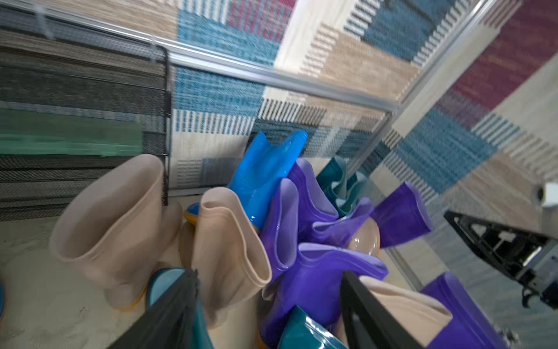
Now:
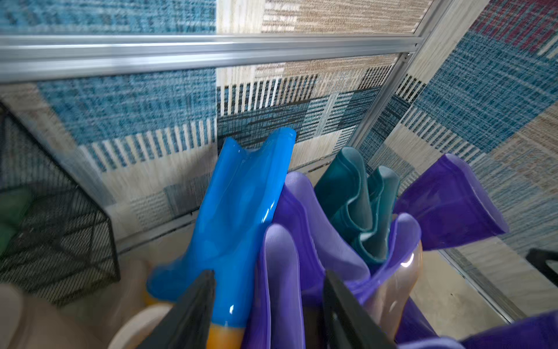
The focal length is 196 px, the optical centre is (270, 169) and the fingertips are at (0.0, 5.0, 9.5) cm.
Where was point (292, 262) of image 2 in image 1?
[296, 198]
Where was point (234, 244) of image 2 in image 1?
[260, 184]
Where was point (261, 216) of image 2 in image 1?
[279, 173]
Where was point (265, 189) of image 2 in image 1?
[283, 161]
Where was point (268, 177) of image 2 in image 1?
[287, 154]
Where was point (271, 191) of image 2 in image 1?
[287, 162]
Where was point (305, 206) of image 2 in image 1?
[306, 176]
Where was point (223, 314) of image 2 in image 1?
[250, 216]
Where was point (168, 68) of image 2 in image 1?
[240, 77]
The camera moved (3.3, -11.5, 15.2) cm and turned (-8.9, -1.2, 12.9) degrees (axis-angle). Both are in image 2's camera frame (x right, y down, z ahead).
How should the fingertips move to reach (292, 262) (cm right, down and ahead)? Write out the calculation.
In image 1: (296, 198)
Lens distortion: small
Corrected for the turn = (296, 198) rotated by (8.9, 1.2, -12.9) degrees = (302, 161)
Shift in y = 161 - 262 = -101 px
Pixels from centre = 161 - 169 = -8 px
Depth = (focal length × move down - pixels from centre × move ahead) / shift = (196 × (-11.5) - (-8) × 15.2) / (-101) = (-2254 - (-121.6)) / (-101) = -2132.4 / (-101) = 21.1 cm
Right of the camera ≈ 2.5 cm
Down from the camera ≈ 9.4 cm
Offset = (right, down, depth) - fingertips = (2.5, 9.4, 21.1) - (0.0, 5.0, 9.5) = (2.5, 4.4, 11.6) cm
Between the fingers? no
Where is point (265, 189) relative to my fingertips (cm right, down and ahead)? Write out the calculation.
In image 1: (283, 161)
Lens distortion: small
Corrected for the turn = (283, 161) rotated by (8.9, 1.2, -12.9) degrees = (282, 127)
Shift in y = 127 - 189 = -62 px
Pixels from centre = 127 - 169 = -42 px
Depth = (focal length × move down - pixels from centre × move ahead) / shift = (196 × (-11.5) - (-42) × 15.2) / (-62) = (-2254 - (-638.4)) / (-62) = -1615.6 / (-62) = 26.1 cm
Right of the camera ≈ -0.6 cm
Down from the camera ≈ 2.5 cm
Offset = (right, down, depth) - fingertips = (-0.6, 2.5, 26.1) - (0.0, 5.0, 9.5) = (-0.6, -2.5, 16.6) cm
Between the fingers? no
